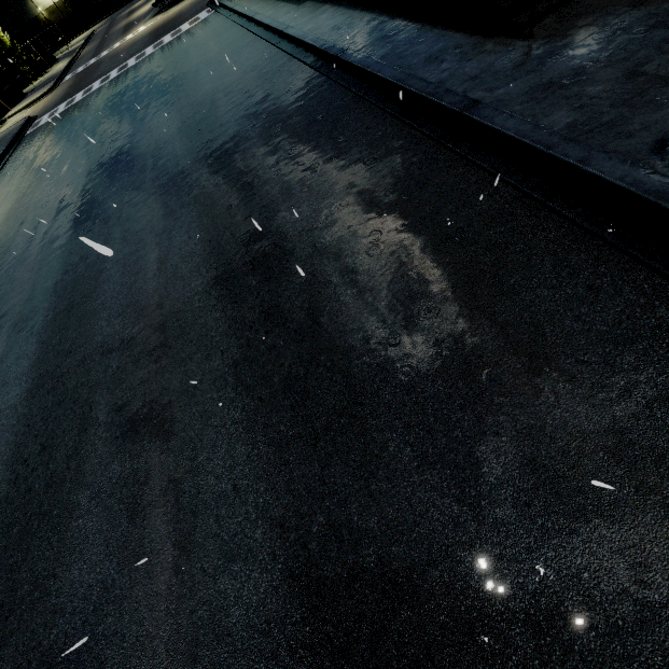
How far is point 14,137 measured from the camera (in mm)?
21468

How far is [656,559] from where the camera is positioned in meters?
2.20

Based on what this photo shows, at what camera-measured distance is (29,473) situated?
4685mm

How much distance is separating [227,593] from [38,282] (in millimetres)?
8728

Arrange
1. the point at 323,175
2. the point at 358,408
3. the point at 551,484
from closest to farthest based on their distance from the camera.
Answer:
1. the point at 551,484
2. the point at 358,408
3. the point at 323,175

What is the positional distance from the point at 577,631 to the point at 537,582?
29 cm

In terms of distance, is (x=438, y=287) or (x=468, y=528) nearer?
(x=468, y=528)

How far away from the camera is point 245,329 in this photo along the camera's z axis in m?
4.69

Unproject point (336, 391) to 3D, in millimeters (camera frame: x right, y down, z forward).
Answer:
(24, 603, 3664)

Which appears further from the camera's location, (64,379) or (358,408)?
(64,379)

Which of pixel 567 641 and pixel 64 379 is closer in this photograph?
pixel 567 641

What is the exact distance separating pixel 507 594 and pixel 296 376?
8.51 ft

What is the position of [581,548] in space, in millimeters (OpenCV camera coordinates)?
(1658, 1438, 2351)

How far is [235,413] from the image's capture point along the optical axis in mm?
3987

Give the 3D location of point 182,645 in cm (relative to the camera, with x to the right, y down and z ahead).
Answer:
(-127, 260, 289)

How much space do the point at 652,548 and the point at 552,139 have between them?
4.18m

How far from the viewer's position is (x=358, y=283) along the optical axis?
4.39 meters

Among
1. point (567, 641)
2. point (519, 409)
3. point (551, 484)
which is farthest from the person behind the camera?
point (519, 409)

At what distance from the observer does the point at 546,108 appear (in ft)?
14.7

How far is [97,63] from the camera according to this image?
29552 mm

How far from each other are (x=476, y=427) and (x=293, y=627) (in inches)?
84.6

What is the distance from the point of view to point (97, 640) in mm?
3166

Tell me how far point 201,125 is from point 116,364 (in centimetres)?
817
